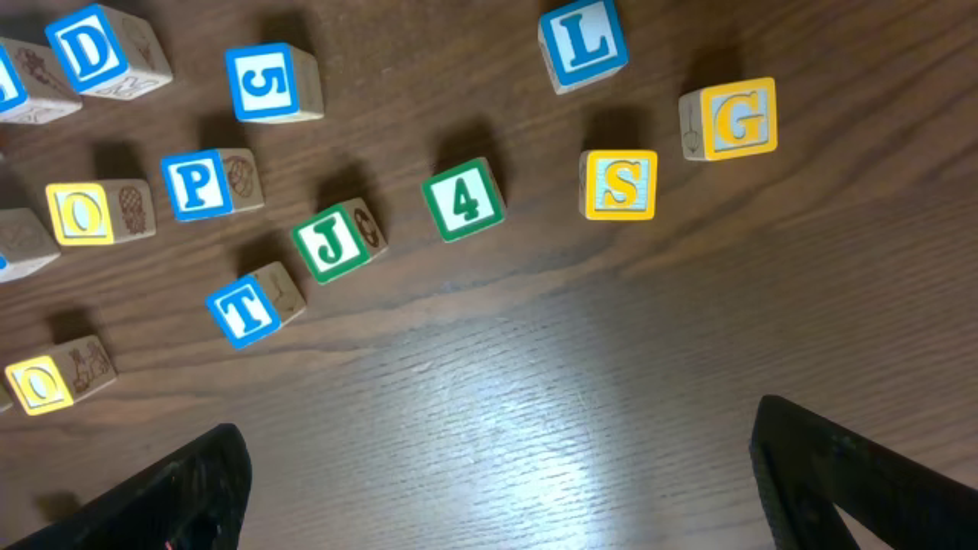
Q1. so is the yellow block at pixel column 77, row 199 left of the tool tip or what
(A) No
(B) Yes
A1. (B) Yes

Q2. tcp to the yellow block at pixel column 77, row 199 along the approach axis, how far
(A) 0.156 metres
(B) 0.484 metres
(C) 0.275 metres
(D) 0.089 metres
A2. (A) 0.156 metres

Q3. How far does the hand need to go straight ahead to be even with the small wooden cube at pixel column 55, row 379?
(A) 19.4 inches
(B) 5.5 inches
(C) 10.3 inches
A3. (B) 5.5 inches

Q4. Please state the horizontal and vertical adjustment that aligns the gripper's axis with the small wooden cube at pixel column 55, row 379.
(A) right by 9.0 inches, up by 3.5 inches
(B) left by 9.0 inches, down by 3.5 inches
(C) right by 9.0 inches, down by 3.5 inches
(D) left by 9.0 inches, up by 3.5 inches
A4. (B) left by 9.0 inches, down by 3.5 inches

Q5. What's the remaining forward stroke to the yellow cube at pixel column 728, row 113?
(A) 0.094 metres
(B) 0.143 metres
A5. (B) 0.143 metres

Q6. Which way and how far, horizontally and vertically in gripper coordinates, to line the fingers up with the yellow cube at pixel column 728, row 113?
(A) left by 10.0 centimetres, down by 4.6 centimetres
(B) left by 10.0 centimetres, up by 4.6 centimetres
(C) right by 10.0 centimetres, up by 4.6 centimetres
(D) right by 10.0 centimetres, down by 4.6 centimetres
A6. (C) right by 10.0 centimetres, up by 4.6 centimetres

